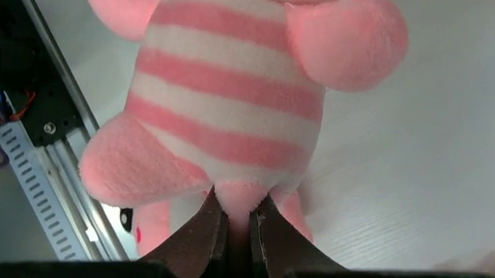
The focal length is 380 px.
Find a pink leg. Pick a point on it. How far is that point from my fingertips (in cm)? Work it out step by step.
Where the fingertips would meet: pixel (241, 187), depth ≈ 14.9 cm
Pink leg: pixel (128, 169), depth ≈ 13.0 cm
Forward = object depth − fingertip depth = 13.0 − 14.9 = -1.9 cm
Right of the fingertips ≈ -3.8 cm
Down from the fingertips ≈ -0.9 cm
Straight-line distance = √(forward² + right² + down²) = √((-1.9)² + (-3.8)² + (-0.9)²) = 4.3 cm
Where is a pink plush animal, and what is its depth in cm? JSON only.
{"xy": [272, 17], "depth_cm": 12.6}
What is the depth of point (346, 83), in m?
0.123
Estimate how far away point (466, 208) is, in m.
0.370
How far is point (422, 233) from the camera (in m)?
0.380
